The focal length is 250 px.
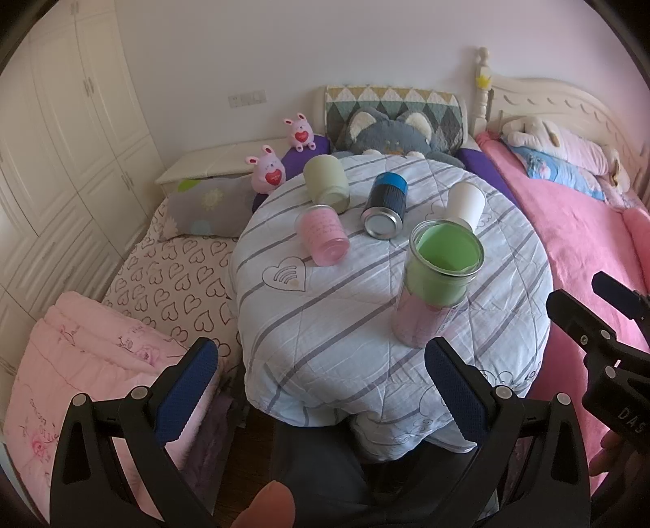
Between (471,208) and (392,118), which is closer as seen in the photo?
(471,208)

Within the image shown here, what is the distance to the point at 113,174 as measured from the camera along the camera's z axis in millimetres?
1231

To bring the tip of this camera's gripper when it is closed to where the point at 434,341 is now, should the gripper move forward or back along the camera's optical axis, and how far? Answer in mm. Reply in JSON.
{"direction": "back", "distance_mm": 29}

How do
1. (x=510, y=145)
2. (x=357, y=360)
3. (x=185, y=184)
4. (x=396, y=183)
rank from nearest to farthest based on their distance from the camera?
(x=357, y=360) → (x=396, y=183) → (x=510, y=145) → (x=185, y=184)

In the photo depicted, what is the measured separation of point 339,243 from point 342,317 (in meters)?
0.097

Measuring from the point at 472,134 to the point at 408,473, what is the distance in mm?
1450

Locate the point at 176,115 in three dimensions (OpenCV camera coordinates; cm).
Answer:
(-102.5, -109.3, 133.5)

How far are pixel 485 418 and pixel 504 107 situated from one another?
1493 mm

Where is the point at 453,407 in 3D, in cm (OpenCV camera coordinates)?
(5.2, 5.4, 7.6)

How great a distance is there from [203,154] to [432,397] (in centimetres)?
180.4

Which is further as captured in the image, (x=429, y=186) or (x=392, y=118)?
(x=392, y=118)

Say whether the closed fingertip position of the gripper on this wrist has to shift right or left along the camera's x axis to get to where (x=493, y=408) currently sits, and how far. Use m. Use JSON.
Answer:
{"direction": "right", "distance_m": 0.057}

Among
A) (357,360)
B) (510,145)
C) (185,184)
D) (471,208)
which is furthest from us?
(185,184)

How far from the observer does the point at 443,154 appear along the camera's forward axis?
89.2 cm

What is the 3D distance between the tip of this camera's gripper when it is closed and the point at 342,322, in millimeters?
168

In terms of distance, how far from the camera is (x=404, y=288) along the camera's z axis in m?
0.223

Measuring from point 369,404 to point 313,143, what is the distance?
3.250 feet

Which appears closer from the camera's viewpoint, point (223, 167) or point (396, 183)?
point (396, 183)

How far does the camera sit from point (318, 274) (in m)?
0.345

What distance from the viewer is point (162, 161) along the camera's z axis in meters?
1.671

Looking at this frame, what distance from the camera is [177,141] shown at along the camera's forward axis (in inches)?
59.70

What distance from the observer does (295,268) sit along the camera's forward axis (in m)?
0.356

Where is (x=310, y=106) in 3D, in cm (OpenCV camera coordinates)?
(-4.7, -90.9, 120.3)

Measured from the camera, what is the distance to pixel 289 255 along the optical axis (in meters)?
0.375

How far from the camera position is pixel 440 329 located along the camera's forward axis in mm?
240

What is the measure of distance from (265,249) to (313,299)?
12.4cm

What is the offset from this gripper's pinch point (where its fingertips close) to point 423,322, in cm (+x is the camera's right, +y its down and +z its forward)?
(10.1, 1.8, 9.3)
